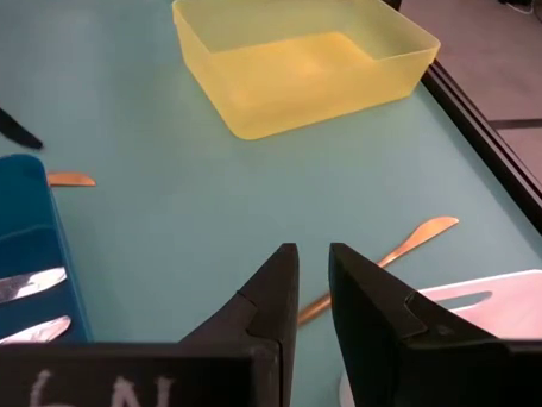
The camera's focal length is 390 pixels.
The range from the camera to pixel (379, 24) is 0.484 m.
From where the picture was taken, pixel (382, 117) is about 0.429 m away.
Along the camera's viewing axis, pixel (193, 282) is 0.284 m out.
